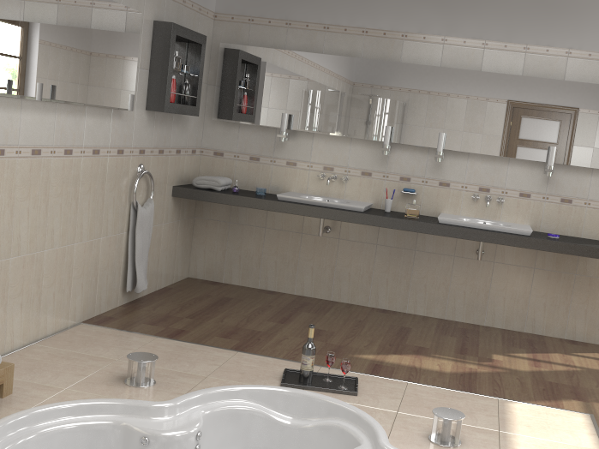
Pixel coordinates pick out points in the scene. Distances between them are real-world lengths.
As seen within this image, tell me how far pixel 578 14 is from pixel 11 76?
3.88 m

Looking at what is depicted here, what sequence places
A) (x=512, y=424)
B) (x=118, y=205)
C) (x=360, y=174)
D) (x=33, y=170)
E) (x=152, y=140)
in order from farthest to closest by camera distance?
(x=360, y=174) → (x=152, y=140) → (x=118, y=205) → (x=33, y=170) → (x=512, y=424)

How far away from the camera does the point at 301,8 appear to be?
5.88 metres

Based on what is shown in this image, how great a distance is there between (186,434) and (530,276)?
3.22 m

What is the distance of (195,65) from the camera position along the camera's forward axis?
18.3 ft

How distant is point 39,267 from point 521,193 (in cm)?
340

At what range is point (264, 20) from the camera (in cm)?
596

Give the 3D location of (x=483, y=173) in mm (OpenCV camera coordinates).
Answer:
(1389, -385, 5655)

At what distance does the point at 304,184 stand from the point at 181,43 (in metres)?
1.42

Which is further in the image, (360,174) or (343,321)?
(360,174)

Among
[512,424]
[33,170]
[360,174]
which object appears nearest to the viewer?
[512,424]

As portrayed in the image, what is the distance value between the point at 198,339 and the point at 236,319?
0.60 metres

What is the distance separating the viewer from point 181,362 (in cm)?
416

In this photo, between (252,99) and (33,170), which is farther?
(252,99)

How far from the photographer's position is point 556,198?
5544 millimetres

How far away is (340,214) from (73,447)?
105 inches

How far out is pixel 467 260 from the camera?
5746 millimetres

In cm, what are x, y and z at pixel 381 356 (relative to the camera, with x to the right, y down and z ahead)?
(51, 82, 465)

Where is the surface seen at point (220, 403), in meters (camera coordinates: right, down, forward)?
(-0.38, 0.87, 3.75)

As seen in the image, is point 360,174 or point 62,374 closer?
point 62,374

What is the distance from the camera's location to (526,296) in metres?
5.66

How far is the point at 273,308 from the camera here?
5.57m

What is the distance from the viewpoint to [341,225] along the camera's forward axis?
235 inches
